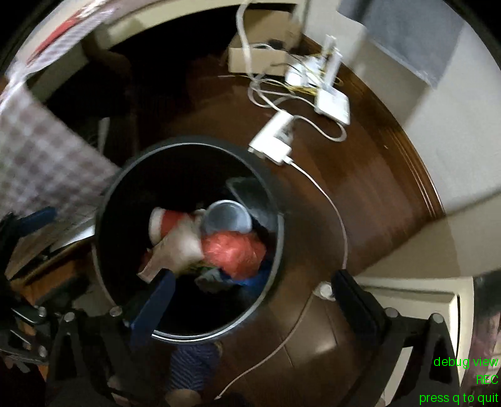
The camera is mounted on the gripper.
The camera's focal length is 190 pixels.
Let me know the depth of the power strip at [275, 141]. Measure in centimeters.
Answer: Maybe 42.1 centimetres.
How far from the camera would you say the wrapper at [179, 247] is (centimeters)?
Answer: Roughly 27.6 centimetres from the viewpoint.
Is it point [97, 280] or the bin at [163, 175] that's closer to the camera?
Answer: Should be the bin at [163, 175].
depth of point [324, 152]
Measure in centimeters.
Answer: 47.7 centimetres.
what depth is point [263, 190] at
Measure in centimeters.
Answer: Somewhere near 21.2 centimetres.
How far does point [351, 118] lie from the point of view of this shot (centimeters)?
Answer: 51.0 centimetres, roughly.
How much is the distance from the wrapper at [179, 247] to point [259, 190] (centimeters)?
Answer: It's about 15.3 centimetres.
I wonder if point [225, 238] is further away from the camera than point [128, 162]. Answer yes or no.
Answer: yes
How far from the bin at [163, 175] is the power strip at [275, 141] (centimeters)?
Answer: It comes to 27.2 centimetres.
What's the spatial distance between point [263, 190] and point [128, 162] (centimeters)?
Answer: That's roughly 18.0 centimetres.
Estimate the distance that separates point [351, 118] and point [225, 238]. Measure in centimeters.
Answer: It's about 55.5 centimetres.
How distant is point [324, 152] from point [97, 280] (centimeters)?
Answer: About 72.6 centimetres apart.
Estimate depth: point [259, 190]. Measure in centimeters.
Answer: Somewhere near 22.3 centimetres.
